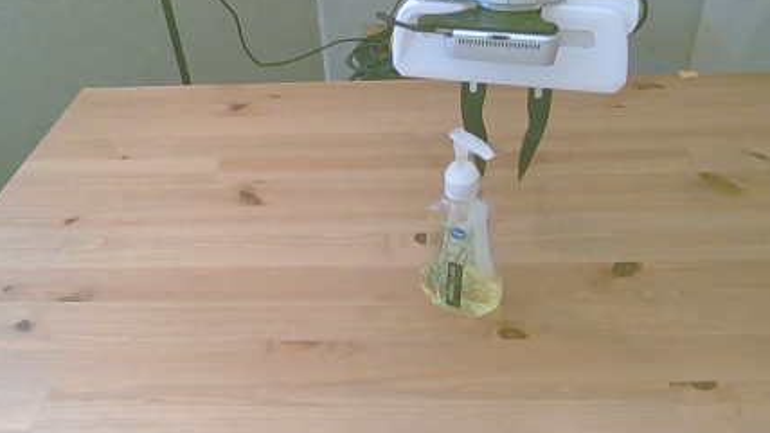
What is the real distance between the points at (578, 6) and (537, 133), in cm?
12.2
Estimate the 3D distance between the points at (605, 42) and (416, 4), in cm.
15.6
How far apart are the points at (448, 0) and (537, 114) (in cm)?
12.9
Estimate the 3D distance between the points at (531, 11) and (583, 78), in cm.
7.2
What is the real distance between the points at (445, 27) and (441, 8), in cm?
2.4
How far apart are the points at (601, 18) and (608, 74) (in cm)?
4.8
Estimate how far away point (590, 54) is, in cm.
57.3
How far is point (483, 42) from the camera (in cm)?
59.2
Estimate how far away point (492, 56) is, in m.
0.595
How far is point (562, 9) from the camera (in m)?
0.562
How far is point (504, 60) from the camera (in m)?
0.594
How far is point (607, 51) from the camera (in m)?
0.568
